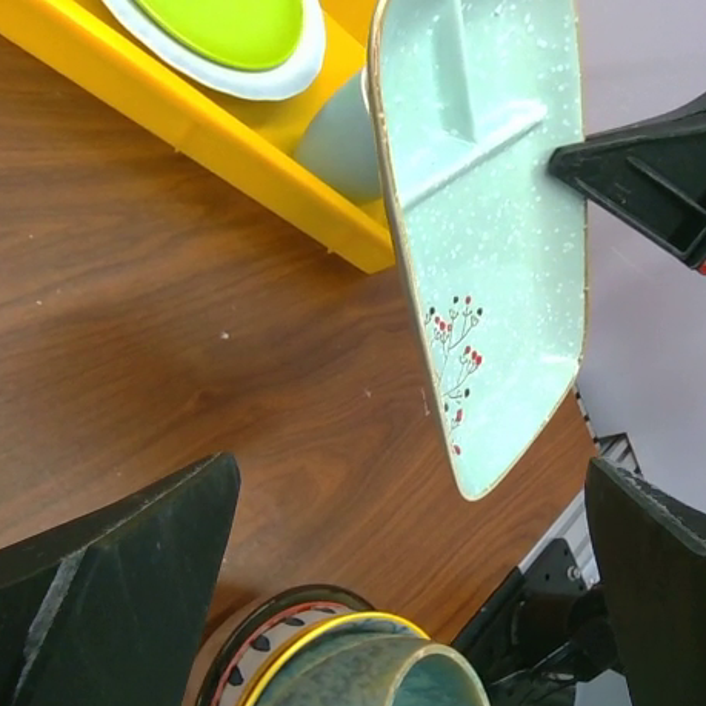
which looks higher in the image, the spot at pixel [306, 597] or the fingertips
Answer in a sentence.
The fingertips are higher in the image.
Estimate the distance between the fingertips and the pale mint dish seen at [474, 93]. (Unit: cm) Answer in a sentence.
The pale mint dish seen at [474, 93] lies roughly 15.0 cm from the fingertips.
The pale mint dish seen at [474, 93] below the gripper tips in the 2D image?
No.
